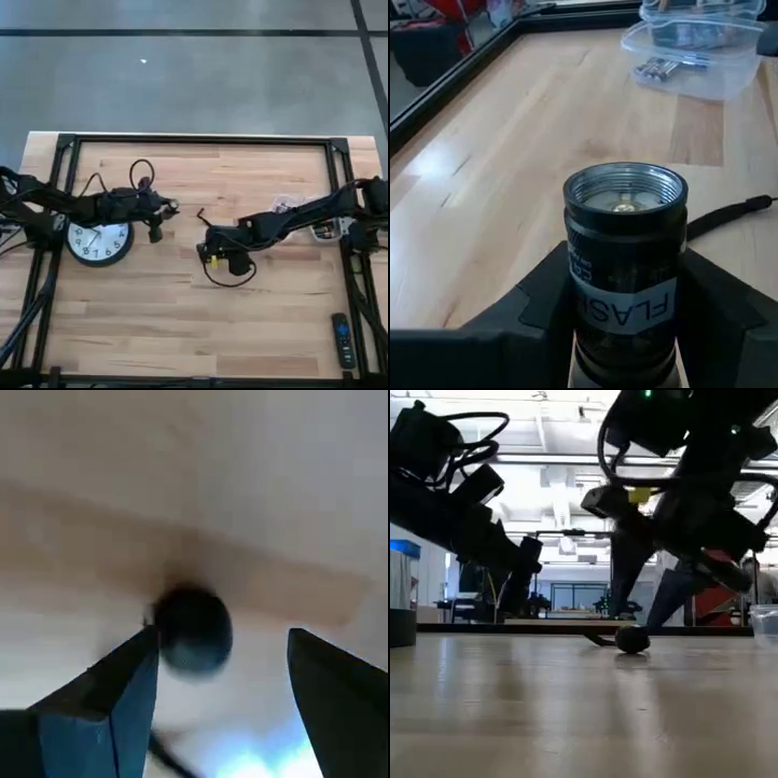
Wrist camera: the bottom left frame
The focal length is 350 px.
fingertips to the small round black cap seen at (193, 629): 14 mm
